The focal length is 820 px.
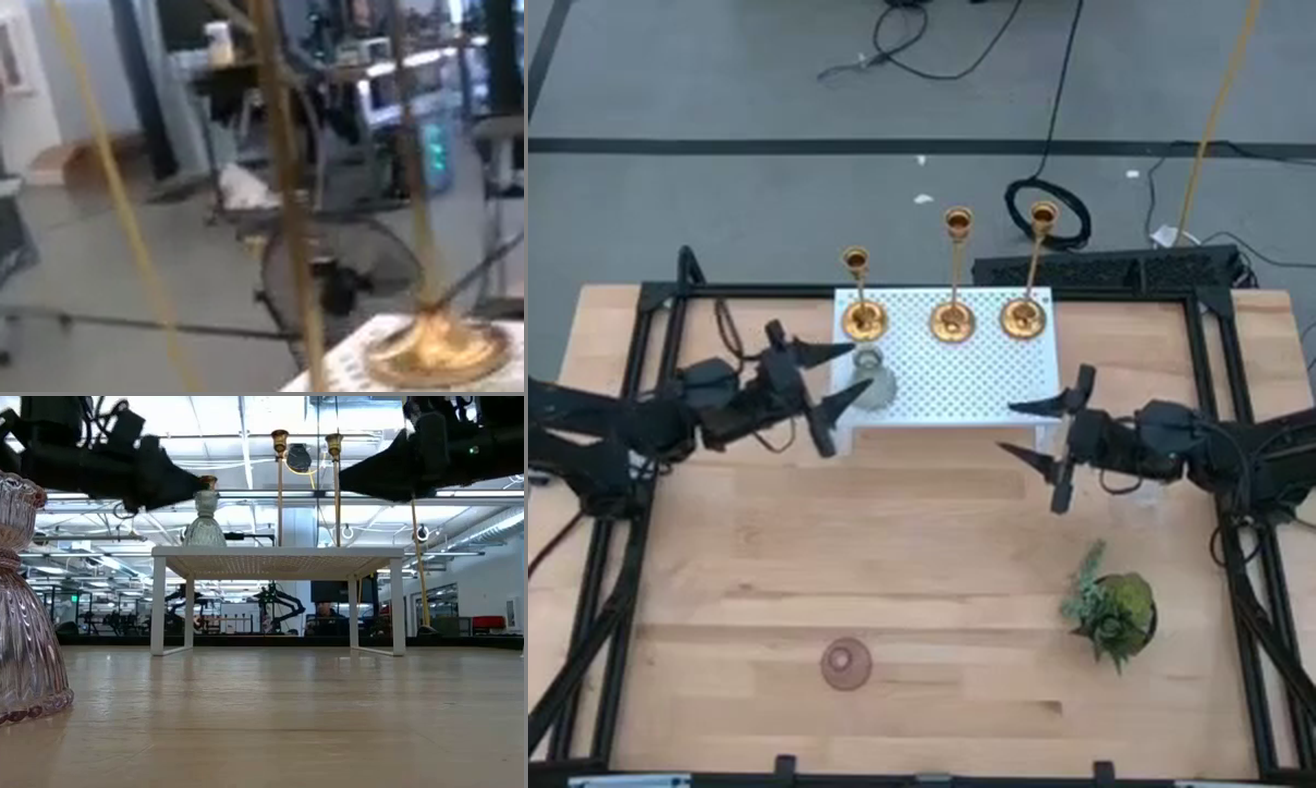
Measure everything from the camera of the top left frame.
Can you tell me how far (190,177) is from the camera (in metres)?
5.650

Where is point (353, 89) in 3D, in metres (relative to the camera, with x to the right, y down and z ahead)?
(0.536, -0.604, 4.767)

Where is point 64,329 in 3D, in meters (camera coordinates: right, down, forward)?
(-0.829, 0.585, 3.693)

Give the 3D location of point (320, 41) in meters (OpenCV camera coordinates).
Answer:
(0.356, -0.883, 4.868)

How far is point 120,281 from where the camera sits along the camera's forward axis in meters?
4.113

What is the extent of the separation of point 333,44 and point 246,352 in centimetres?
238.2

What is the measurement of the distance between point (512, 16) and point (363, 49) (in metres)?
4.031

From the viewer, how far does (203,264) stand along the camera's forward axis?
4180mm

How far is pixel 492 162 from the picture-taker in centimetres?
102.5

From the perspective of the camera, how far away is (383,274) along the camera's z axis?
252.5 cm

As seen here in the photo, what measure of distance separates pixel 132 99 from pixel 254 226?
128.4cm

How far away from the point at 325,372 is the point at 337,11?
4801 millimetres

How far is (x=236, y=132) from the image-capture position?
204.57 inches

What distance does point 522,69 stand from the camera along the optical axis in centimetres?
101.0

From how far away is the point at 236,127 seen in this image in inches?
203.70

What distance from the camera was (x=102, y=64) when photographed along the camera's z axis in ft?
17.702
